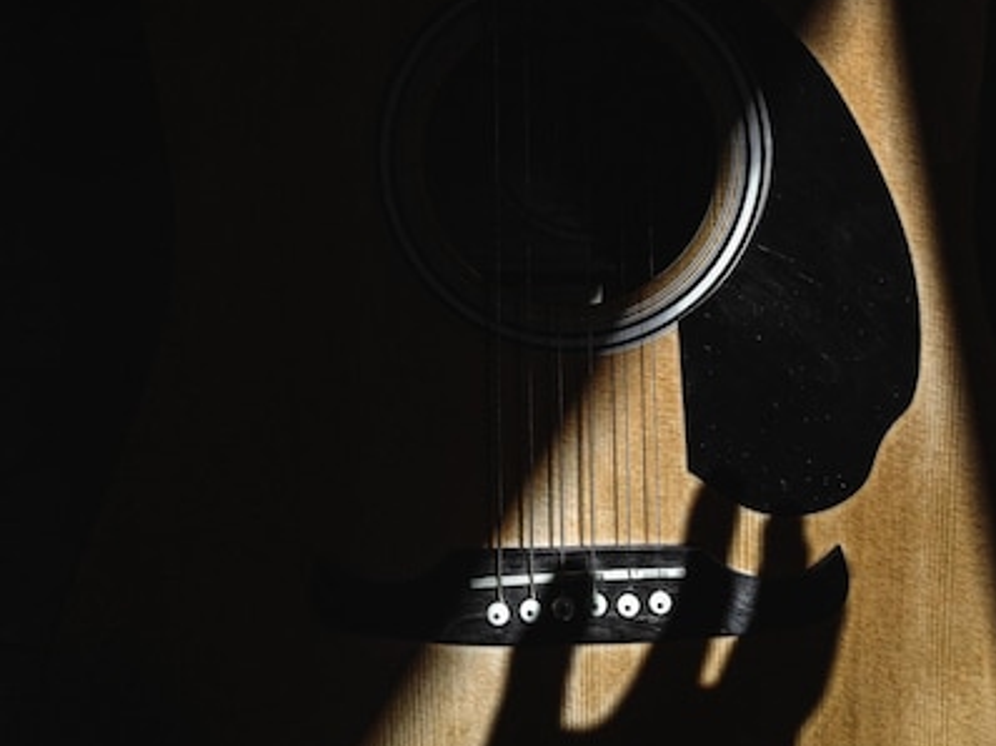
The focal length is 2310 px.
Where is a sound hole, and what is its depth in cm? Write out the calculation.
Location: (576, 173)
Opposite edges: (381, 173), (767, 168)
Apparent size = sqrt((767 - 381)^2 + (173 - 168)^2) = 386 px
Physical size ≈ 13.5 cm
Distance = focal length * physical size / apparent size = 2310 * 13.5 / 386 = 80.8 cm
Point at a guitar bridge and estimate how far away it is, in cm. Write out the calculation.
Location: (576, 597)
Opposite edges: (316, 602), (847, 587)
Apparent size = sqrt((847 - 316)^2 + (602 - 587)^2) = 531 px
Physical size ≈ 18.1 cm
Distance = focal length * physical size / apparent size = 2310 * 18.1 / 531 = 78.7 cm
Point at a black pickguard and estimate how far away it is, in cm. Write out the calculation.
Location: (799, 294)
Opposite edges: (769, 13), (799, 514)
Apparent size = sqrt((799 - 769)^2 + (514 - 13)^2) = 502 px
Physical size ≈ 17.0 cm
Distance = focal length * physical size / apparent size = 2310 * 17.0 / 502 = 78.2 cm
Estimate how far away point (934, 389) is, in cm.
78.8
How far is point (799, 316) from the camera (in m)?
0.786
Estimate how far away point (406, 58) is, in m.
0.780
